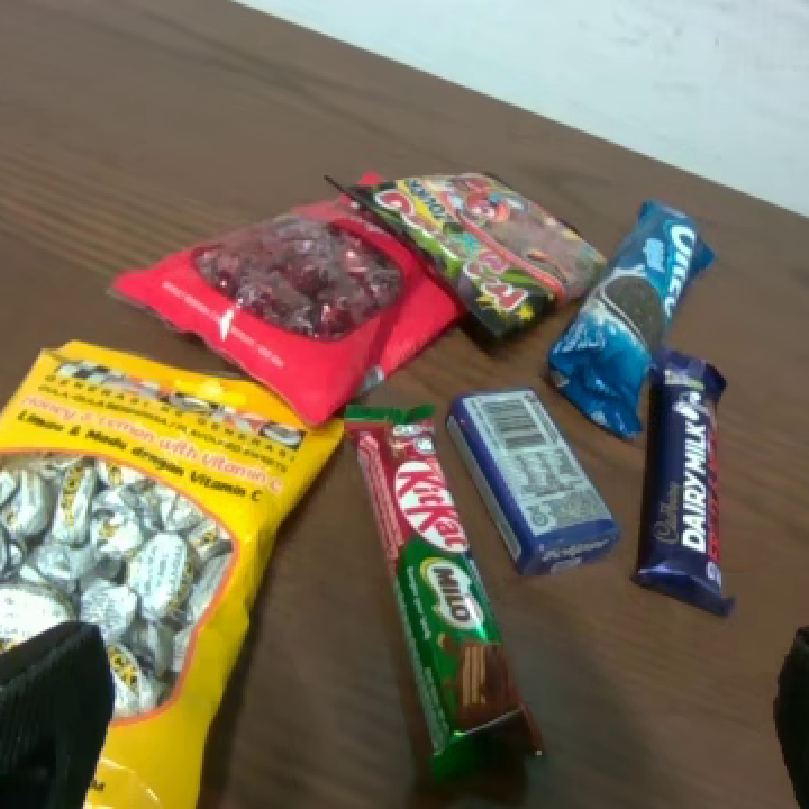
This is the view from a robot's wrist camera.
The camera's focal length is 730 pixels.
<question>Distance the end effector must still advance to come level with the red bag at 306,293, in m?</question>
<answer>roughly 0.222 m</answer>
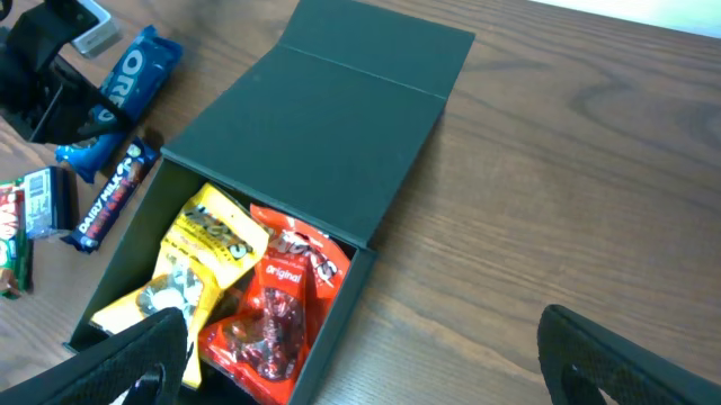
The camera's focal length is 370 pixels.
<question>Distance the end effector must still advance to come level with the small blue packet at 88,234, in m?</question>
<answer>roughly 0.270 m</answer>
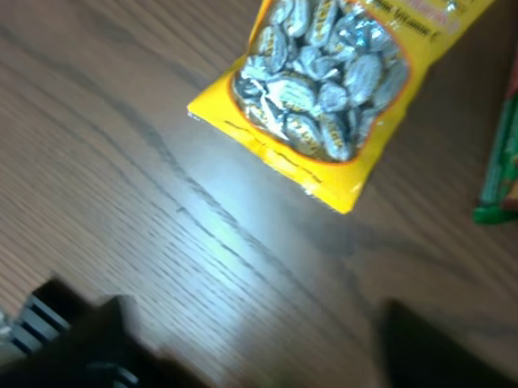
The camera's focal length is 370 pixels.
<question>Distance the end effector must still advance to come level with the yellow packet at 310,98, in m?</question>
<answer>roughly 0.126 m</answer>
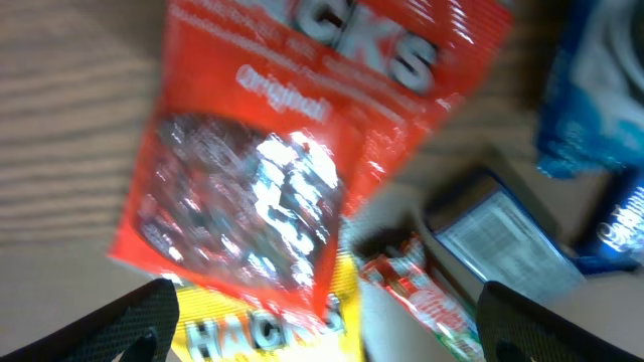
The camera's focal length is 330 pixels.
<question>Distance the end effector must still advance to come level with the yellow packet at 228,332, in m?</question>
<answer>roughly 0.055 m</answer>
